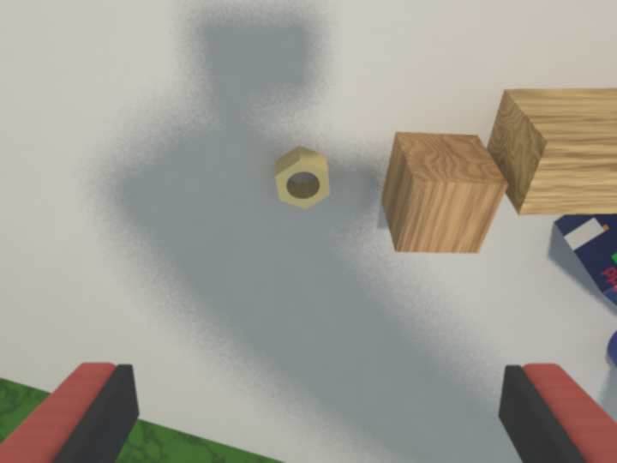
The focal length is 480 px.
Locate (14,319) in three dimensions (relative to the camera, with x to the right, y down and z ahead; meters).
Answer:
(-0.190, 0.057, 0.312)

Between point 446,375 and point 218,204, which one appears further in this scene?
point 446,375

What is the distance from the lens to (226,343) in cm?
34.2

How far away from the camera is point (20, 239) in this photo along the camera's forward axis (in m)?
0.27

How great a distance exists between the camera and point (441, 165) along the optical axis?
21.6 cm

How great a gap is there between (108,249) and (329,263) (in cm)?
12.9

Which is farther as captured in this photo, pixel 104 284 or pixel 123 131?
pixel 104 284

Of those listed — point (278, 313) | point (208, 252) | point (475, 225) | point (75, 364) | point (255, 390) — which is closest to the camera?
point (475, 225)

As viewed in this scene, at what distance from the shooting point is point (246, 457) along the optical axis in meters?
0.60

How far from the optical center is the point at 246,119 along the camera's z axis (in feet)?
0.74

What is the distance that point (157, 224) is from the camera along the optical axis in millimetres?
266

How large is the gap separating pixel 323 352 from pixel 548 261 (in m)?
0.17

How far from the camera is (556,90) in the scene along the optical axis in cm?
22.4

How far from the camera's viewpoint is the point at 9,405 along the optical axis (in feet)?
1.53

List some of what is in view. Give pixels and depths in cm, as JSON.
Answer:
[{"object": "cube", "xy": [440, 193], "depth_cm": 21.0}, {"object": "nut", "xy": [305, 189], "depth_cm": 24.8}, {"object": "block", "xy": [558, 150], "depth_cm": 19.2}]

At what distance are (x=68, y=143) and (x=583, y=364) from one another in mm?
399

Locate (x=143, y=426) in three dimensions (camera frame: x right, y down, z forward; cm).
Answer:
(-18.5, 21.9, 54.1)

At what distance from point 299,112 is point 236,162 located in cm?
4.2
